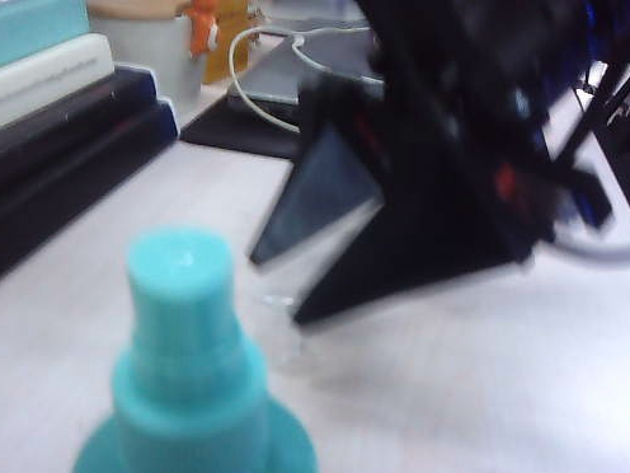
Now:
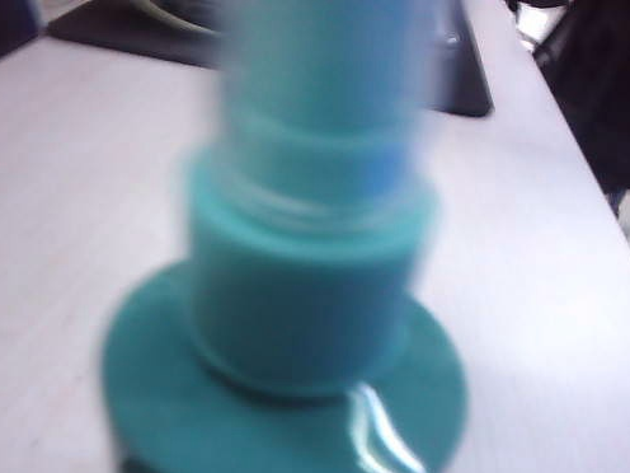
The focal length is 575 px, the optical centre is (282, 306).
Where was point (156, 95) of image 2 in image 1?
[269, 188]
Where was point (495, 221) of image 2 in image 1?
[557, 288]
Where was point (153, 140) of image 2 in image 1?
hidden
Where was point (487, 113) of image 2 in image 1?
hidden
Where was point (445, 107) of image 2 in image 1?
hidden
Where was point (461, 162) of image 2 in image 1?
hidden
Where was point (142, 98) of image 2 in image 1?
[259, 191]
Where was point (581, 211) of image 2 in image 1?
out of view
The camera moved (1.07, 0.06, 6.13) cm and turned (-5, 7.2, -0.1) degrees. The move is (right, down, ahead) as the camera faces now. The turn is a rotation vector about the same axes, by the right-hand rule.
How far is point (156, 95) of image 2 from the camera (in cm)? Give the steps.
In image 1: (269, 188)
Lens distortion: small
Corrected for the turn = (269, 188) rotated by (5, -7.2, 0.1) degrees = (195, 133)
Disparity in x = 195 - 156 = 39 px
Pixels from centre = 195 - 282 = -87 px
Depth = (focal length * move right - pixels from centre * move ahead) / disparity = (575 * 1.07 - (-87) * 6.13) / 39 = (615.25 - (-533.31)) / 39 = 1148.56 / 39 = 29.5 cm
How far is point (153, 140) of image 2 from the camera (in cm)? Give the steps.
In image 1: hidden, so can't triangulate
Estimated depth ≈ 26.3 cm
